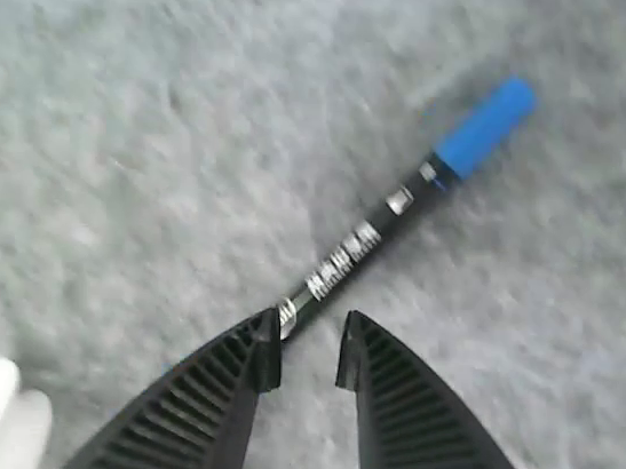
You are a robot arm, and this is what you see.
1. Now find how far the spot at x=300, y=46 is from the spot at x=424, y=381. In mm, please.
94 millimeters.
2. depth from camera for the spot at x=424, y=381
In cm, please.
10.2 centimeters.
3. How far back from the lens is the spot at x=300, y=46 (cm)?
14.2 centimeters.
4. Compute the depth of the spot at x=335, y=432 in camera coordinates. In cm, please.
15.3 centimeters.
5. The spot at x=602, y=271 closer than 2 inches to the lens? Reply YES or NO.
NO.
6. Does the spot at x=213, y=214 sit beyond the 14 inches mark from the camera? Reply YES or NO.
NO.
